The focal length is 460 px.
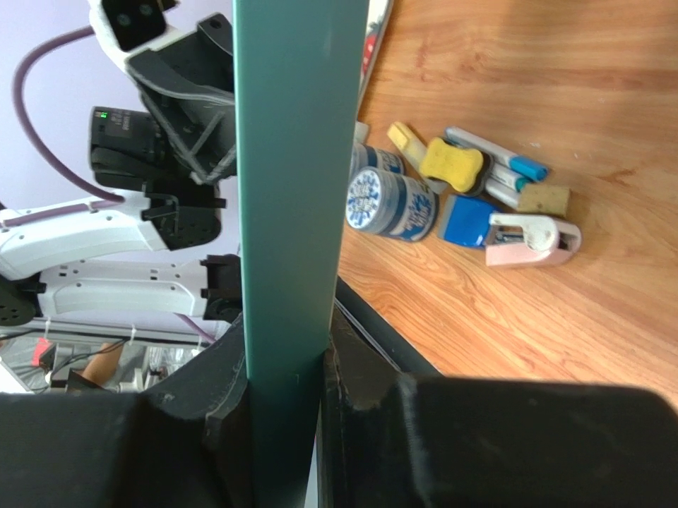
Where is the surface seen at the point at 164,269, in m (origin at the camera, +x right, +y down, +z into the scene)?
(-0.223, 0.019, 0.559)

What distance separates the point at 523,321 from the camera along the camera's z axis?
36.6 cm

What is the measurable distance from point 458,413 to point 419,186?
437mm

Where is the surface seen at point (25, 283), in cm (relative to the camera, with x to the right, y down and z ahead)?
(-35.1, 3.4, 47.1)

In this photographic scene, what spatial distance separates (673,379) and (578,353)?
5.5cm

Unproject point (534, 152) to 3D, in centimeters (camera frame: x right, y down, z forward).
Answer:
(15.5, -8.2, 38.2)

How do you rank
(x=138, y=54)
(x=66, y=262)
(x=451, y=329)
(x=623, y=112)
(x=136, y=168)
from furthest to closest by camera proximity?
(x=66, y=262)
(x=451, y=329)
(x=136, y=168)
(x=623, y=112)
(x=138, y=54)

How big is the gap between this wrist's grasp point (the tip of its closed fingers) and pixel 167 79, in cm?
20.9

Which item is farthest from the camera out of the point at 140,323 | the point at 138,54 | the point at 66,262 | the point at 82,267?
the point at 140,323

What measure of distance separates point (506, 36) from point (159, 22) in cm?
30.3

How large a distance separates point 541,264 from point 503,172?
88mm

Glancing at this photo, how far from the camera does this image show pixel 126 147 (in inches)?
14.21

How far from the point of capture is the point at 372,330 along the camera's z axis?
53.1 cm

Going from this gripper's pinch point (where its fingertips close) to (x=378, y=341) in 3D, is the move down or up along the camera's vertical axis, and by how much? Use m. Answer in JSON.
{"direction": "down", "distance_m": 0.082}

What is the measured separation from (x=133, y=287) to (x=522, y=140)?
44.8cm

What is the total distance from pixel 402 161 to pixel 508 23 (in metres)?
0.164

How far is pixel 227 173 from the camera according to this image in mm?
299

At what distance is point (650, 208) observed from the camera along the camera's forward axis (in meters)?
0.305

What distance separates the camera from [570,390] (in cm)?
3.5

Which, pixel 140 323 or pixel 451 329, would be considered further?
pixel 140 323

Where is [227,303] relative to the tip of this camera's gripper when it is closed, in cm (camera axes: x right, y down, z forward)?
(-12.8, 4.8, 43.2)

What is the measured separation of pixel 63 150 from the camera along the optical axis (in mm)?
731

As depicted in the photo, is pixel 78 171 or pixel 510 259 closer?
pixel 510 259

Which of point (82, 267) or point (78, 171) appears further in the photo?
point (78, 171)

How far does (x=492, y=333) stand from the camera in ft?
1.272

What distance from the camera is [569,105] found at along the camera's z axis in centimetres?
36.3

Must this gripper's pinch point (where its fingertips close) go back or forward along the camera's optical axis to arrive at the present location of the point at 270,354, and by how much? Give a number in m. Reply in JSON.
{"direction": "back", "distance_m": 0.060}
